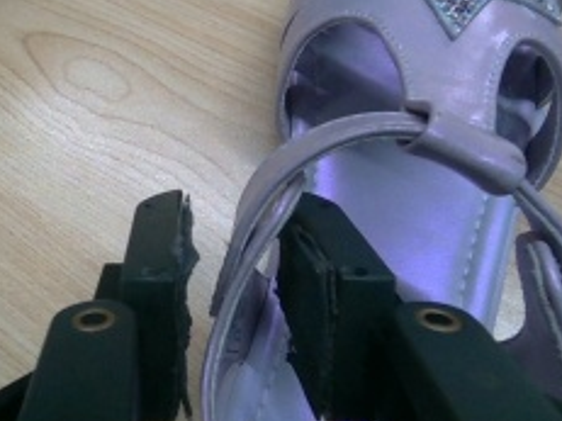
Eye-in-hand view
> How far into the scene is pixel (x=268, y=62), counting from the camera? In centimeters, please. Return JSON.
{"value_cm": 17}
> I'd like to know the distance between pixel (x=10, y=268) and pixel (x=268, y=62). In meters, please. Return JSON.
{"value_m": 0.10}
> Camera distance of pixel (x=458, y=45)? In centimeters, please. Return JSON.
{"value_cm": 11}
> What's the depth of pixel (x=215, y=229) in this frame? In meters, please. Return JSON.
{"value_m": 0.15}
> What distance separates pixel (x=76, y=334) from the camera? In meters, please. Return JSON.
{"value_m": 0.06}
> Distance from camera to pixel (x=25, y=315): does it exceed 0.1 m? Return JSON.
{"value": true}
